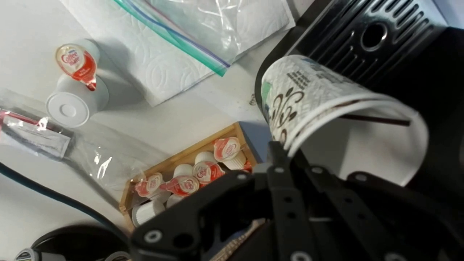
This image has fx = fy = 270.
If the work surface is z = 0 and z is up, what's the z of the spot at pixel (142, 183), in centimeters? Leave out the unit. 1.7
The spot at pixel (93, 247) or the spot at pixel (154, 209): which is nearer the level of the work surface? spot at pixel (93, 247)
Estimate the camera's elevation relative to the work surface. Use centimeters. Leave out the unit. 29.0
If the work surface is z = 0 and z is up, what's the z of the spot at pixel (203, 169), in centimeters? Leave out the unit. 3.5
